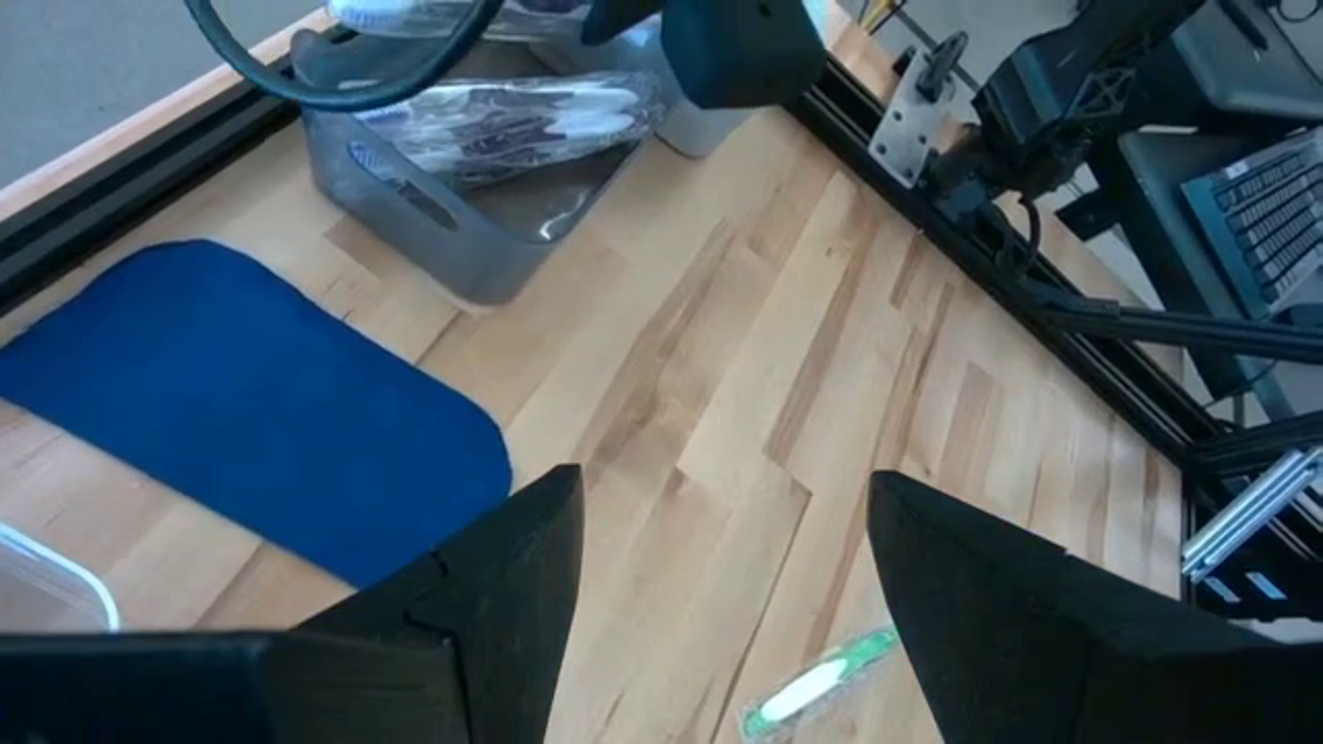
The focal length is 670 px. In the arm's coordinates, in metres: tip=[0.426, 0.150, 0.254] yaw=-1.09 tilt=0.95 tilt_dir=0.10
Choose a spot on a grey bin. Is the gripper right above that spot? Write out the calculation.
Grey bin: at (466, 176)
Where the gripper would land: (450, 654)
Error right in the image ≈ -0.034 m (measured in the arm's xy plane; from this camera angle, the point appears right of the landing spot)
Error up in the image ≈ 0.237 m
Image right, in the arm's axes = (cos(yaw), sin(yaw)) = (cos(-1.09), sin(-1.09)) = (0.462, -0.887)
Image up, in the arm's axes = (-sin(yaw), cos(yaw)) = (0.887, 0.462)
Move = error right × image right + error up × image up = -0.034 × (0.462, -0.887) + 0.237 × (0.887, 0.462) = (0.195, 0.140) m
Goal = tip + move = (0.426, 0.150) + (0.195, 0.140) = (0.621, 0.290) m
Length of the move = √(0.195² + 0.140²) = 0.240 m
Lined up (within 0.02 m)? 0.240 ≥ 0.02, so no
